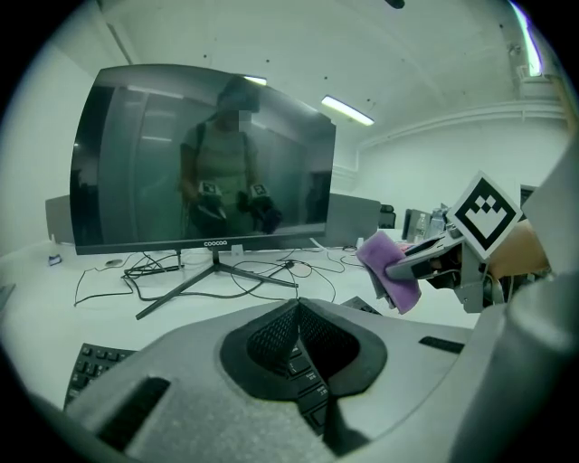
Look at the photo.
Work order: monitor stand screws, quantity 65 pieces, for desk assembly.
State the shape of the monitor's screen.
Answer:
The monitor's screen is a wide rectangle.
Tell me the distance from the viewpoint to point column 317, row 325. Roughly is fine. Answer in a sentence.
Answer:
Point column 317, row 325 lies at roughly 3 inches from the camera.
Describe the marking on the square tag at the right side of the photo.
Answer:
Black-and-white blocky marker pattern
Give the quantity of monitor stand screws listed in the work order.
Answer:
The work order lists 65 pieces.
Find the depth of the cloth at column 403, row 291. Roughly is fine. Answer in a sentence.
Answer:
In camera coordinates, the cloth at column 403, row 291 has a depth of 7 inches.
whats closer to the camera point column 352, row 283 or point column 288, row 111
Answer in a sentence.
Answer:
Looking at point column 352, row 283 and point column 288, row 111, what sits nearer the lens is point column 288, row 111.
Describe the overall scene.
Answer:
A white desk in a bright room holds a large monitor, keyboards and a tangle of dark cables. On the right, a gripper holds a purple, cloth-like item, and the switched-off screen reflects a person. Parts of the camera's own gripper fill the bottom of the view.
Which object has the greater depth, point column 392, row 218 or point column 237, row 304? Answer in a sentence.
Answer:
Out of point column 392, row 218 and point column 237, row 304, the one further from the camera is point column 392, row 218.
